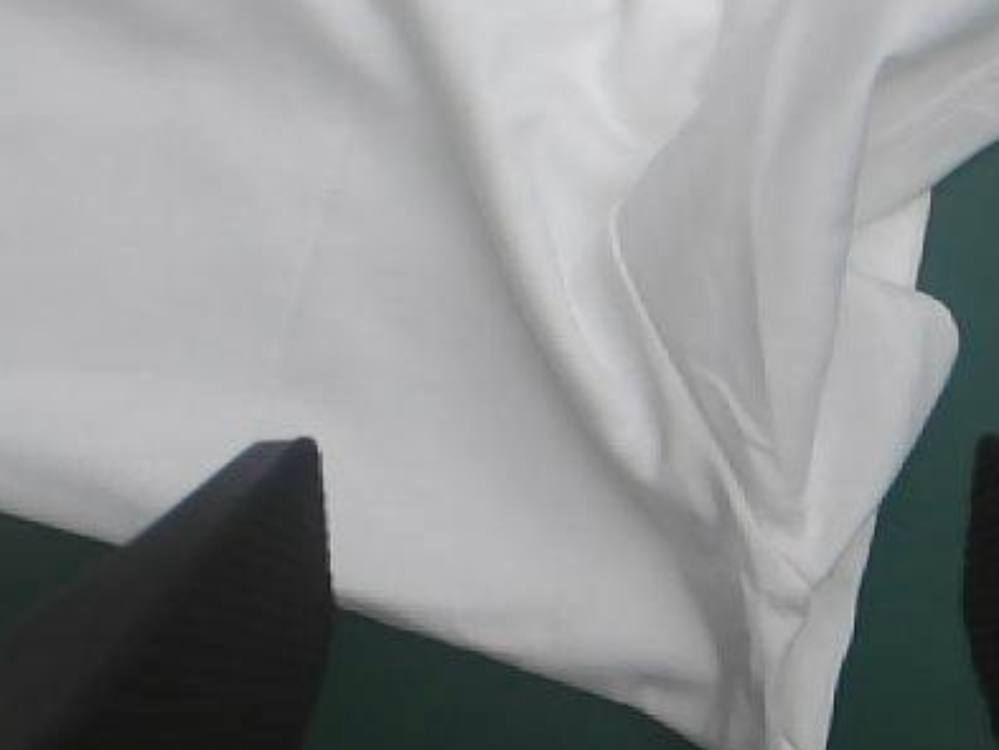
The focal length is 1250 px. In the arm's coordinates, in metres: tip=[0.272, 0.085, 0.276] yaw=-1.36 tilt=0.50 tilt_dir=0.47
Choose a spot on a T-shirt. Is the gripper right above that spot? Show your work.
T-shirt: pixel (451, 64)
Going straight down, the gripper lands at: (725, 431)
Error right in the picture ≈ -0.070 m
Error up in the picture ≈ 0.085 m
Picture right, in the arm's axes = (cos(yaw), sin(yaw)) = (cos(-1.36), sin(-1.36)) = (0.209, -0.978)
Picture up, in the arm's axes = (-sin(yaw), cos(yaw)) = (0.978, 0.209)
Move = error right * picture right + error up * picture up = -0.070 * (0.209, -0.978) + 0.085 * (0.978, 0.209) = (0.069, 0.086) m
Target = tip + move = (0.272, 0.085) + (0.069, 0.086) = (0.341, 0.171) m
Length of the move = sqrt(0.069^2 + 0.086^2) = 0.110 m
Lined up (within 0.02 m)? 0.110 >= 0.02, so no
